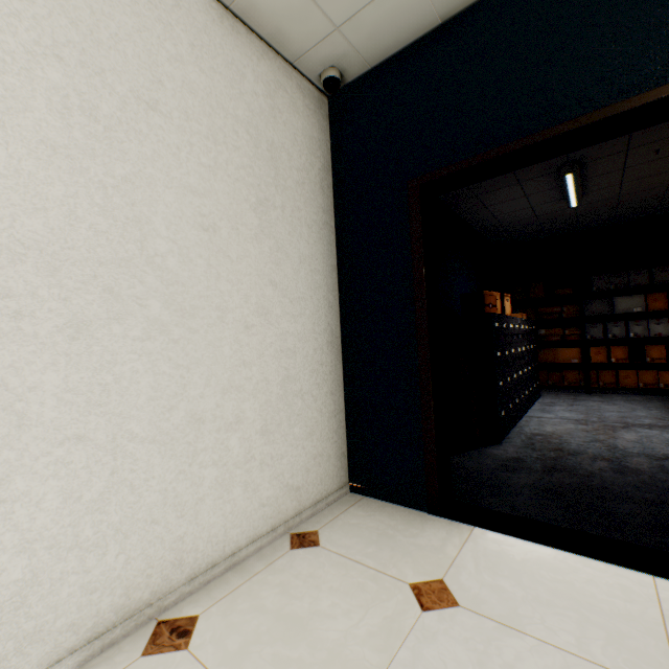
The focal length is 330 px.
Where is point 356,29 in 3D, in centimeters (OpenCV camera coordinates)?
(14, -186, 204)

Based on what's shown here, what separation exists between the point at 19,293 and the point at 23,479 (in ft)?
2.03

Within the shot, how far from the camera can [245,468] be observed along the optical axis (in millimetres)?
1785

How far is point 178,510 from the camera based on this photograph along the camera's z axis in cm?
149

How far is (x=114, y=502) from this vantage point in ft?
4.27

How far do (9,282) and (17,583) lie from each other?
38.4 inches

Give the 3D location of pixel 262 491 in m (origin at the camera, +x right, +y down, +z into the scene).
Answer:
(-0.40, 0.88, 1.87)

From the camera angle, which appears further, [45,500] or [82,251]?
[82,251]

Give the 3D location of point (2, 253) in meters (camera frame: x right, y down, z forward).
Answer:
(-1.09, -0.27, 1.10)

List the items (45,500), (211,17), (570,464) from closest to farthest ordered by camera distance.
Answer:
(45,500) → (211,17) → (570,464)

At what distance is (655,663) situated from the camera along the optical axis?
1.08 meters

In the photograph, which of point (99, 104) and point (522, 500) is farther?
point (522, 500)

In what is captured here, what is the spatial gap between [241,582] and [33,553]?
0.84m

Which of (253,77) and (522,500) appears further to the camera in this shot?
(522,500)

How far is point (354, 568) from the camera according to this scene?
1.62 m

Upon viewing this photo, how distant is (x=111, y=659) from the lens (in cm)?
120

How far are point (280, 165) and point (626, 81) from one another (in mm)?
1789

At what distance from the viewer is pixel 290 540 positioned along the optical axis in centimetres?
188

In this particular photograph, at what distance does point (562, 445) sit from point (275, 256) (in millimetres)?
3224

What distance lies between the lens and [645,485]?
2.32m

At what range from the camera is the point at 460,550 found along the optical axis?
1718 mm

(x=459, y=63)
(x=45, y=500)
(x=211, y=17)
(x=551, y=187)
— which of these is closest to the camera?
(x=45, y=500)

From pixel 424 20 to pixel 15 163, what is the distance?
2261 mm
